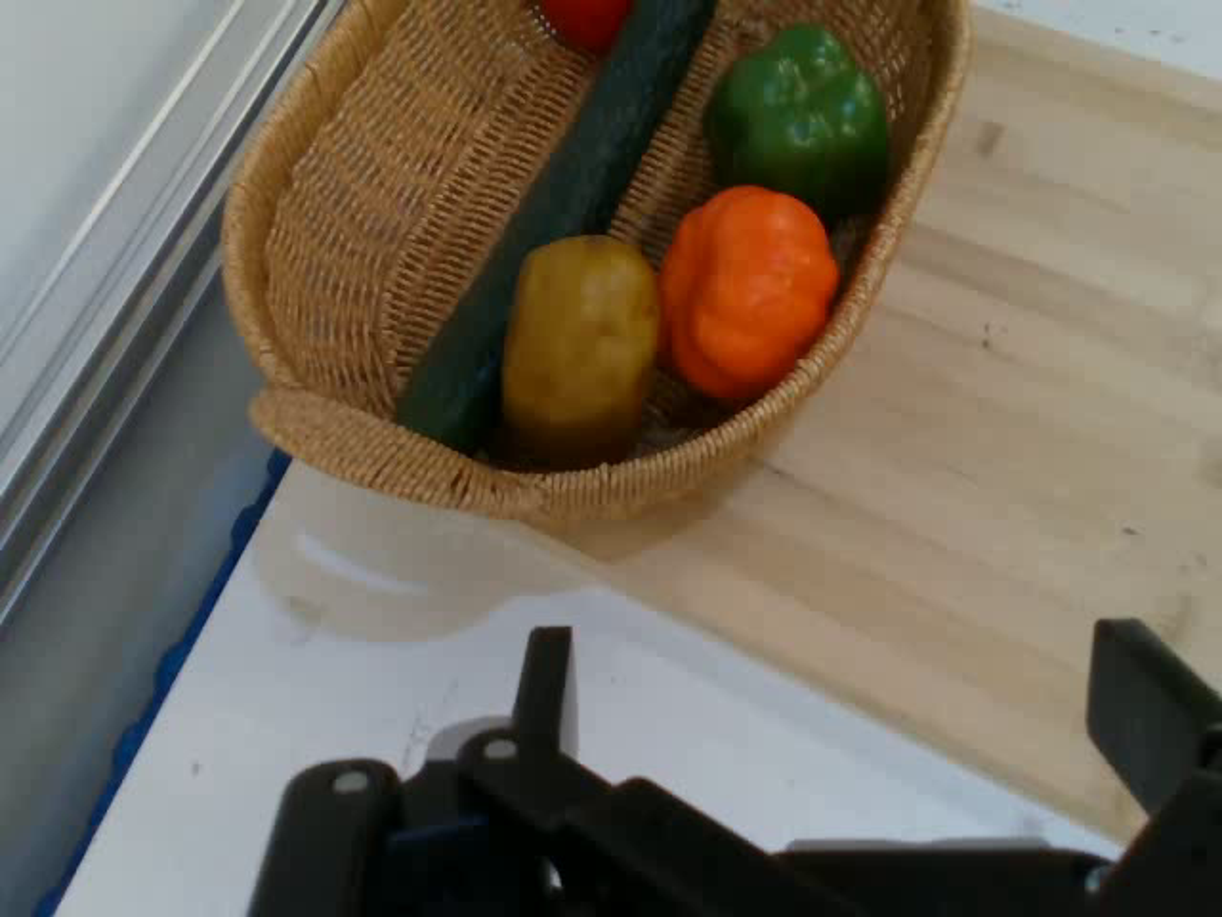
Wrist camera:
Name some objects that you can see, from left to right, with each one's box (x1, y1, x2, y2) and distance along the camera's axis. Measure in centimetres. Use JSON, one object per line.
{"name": "wicker basket", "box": [223, 0, 970, 522], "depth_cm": 54.1}
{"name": "green cucumber", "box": [397, 0, 716, 455], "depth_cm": 45.6}
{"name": "wooden cutting board", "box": [554, 13, 1222, 837], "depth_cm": 47.3}
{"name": "orange bell pepper", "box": [661, 187, 840, 401], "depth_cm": 42.9}
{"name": "green bell pepper", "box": [705, 25, 890, 224], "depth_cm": 45.8}

